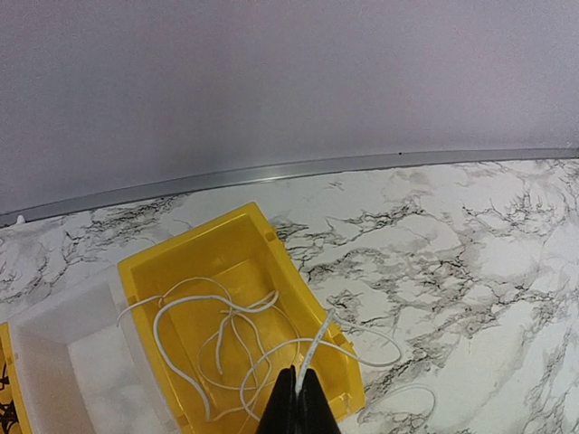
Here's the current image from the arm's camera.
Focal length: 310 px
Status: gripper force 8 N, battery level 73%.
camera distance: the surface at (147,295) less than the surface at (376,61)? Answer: Yes
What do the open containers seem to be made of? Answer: Plastic
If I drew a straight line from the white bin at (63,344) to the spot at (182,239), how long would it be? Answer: 0.179 m
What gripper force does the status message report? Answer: The reported gripper force is 8 N.
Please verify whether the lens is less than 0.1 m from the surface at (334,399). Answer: No
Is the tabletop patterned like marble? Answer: Yes, the tabletop has a marble-like pattern.
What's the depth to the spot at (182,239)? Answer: 0.217 m
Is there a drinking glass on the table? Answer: No, there is no drinking glass in view.
